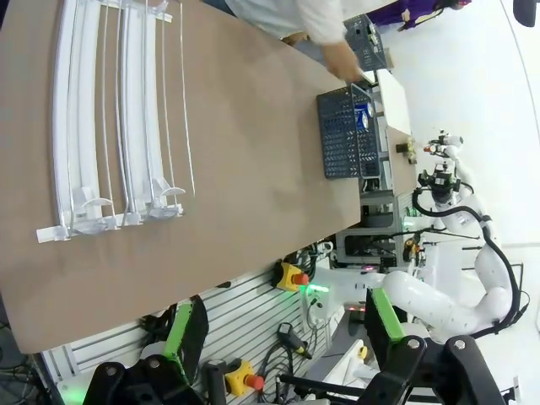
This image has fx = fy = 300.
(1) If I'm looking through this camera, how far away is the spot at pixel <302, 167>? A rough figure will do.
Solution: 85 centimetres
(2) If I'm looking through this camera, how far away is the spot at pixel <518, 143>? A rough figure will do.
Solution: 314 centimetres
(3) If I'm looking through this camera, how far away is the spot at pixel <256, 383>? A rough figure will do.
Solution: 73 centimetres
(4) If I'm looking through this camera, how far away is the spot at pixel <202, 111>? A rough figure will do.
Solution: 55 centimetres
